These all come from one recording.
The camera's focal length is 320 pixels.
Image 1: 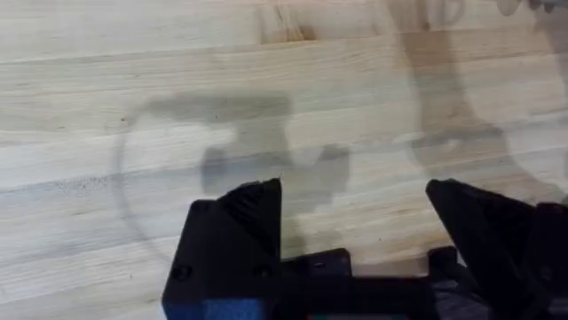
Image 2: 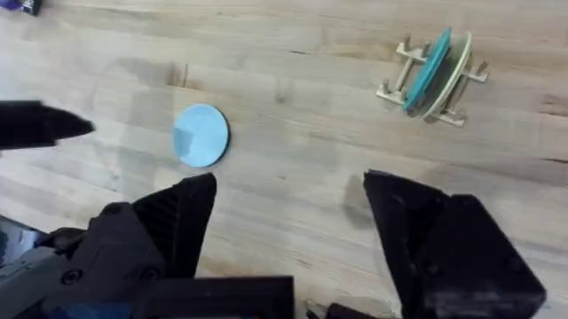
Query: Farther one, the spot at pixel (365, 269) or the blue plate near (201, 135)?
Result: the blue plate near (201, 135)
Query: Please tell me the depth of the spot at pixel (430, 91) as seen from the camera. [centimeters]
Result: 45.1 centimeters
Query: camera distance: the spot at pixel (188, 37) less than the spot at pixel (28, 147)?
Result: no
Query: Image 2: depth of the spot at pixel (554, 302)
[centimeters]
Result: 41.3 centimeters
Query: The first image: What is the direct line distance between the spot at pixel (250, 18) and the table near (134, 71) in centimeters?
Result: 15.5 centimeters
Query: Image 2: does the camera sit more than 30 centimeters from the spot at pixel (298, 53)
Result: yes
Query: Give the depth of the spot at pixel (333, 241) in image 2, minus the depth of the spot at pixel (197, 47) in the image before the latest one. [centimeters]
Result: 11.1 centimeters
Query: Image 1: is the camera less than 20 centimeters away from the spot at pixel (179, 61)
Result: no
